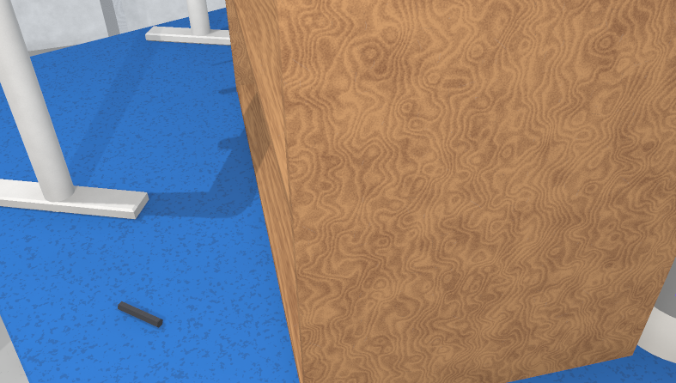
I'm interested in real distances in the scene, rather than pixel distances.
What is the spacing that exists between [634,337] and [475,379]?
11.6 centimetres

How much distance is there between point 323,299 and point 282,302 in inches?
6.20

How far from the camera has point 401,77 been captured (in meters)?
0.254

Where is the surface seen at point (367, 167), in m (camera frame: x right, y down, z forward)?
(0.013, -0.011, 0.277)

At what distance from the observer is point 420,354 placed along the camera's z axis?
36.9 centimetres

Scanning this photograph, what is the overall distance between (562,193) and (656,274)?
0.114 meters

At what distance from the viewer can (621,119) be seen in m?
0.295

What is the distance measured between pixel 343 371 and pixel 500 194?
14.4 centimetres

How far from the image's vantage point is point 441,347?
0.370 metres

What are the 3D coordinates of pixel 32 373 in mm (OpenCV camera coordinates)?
(-212, 126, 422)

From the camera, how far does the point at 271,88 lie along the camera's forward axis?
39.2cm

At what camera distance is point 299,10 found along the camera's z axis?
227 millimetres

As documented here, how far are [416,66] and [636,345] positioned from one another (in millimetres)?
305

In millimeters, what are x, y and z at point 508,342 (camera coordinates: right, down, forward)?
(108, 96, 383)

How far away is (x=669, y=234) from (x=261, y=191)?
0.347m

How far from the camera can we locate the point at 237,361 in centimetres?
42.8

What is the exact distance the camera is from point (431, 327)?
356 mm

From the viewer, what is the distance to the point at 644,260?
14.40 inches
